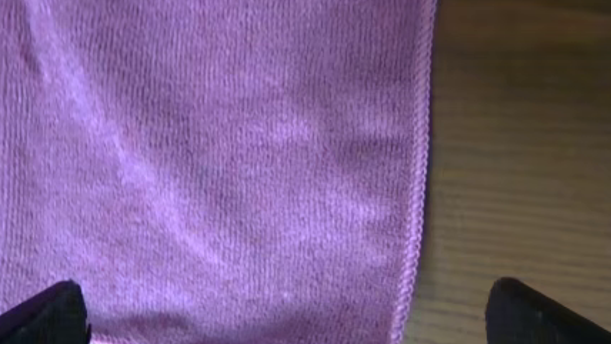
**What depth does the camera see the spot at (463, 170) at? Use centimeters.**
16.0

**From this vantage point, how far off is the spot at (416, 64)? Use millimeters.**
152

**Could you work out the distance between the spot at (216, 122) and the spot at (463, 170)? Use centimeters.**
8.8

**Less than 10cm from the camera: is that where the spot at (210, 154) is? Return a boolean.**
False

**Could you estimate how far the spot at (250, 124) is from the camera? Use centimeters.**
16.6

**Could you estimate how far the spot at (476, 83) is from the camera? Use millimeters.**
155

